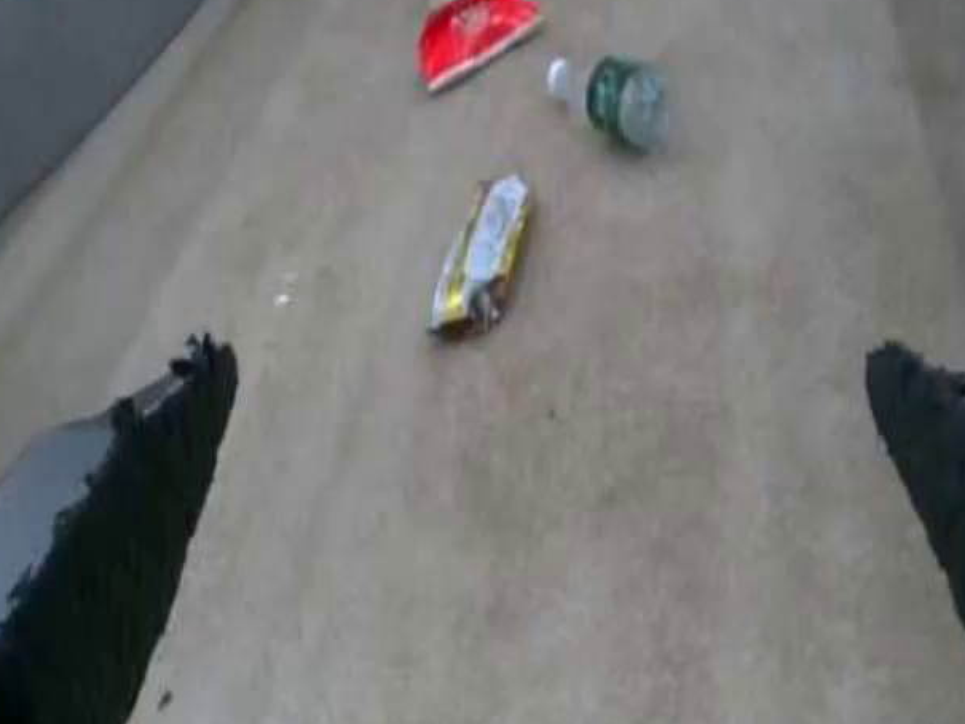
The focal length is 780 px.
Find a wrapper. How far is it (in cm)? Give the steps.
Position in the image: (484, 254)
Edges: (458, 330), (510, 176)
Span in pixels = sqrt((510 - 458)^2 + (330 - 176)^2) = 163 px
Physical span ≈ 15.8 cm
Depth = focal length * physical span / span in pixels = 780 * 15.8 / 163 = 75.6 cm
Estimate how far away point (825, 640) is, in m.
0.459
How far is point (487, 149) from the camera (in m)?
0.865
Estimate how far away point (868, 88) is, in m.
0.749
